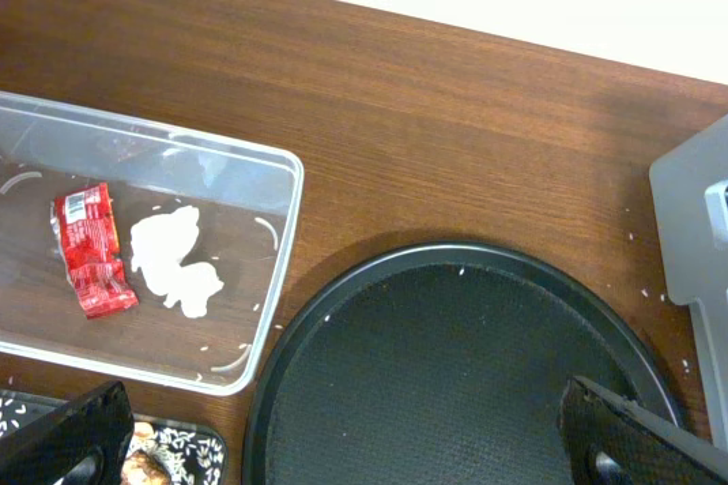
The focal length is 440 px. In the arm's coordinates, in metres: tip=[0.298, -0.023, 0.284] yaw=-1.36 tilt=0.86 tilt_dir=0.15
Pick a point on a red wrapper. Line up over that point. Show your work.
Red wrapper: pixel (83, 225)
Spot straight below the gripper: (320, 423)
Error right in the picture ≈ -0.217 m
Error up in the picture ≈ 0.160 m
Picture right, in the arm's axes = (cos(yaw), sin(yaw)) = (cos(-1.36), sin(-1.36)) = (0.209, -0.978)
Picture up, in the arm's axes = (-sin(yaw), cos(yaw)) = (0.978, 0.209)
Move = error right × picture right + error up × picture up = -0.217 × (0.209, -0.978) + 0.160 × (0.978, 0.209) = (0.111, 0.246) m
Target = tip + move = (0.298, -0.023) + (0.111, 0.246) = (0.409, 0.223) m
Length of the move = √(0.111² + 0.246²) = 0.270 m
Lined up before moving (within 0.02 m)? 0.270 ≥ 0.02, so no
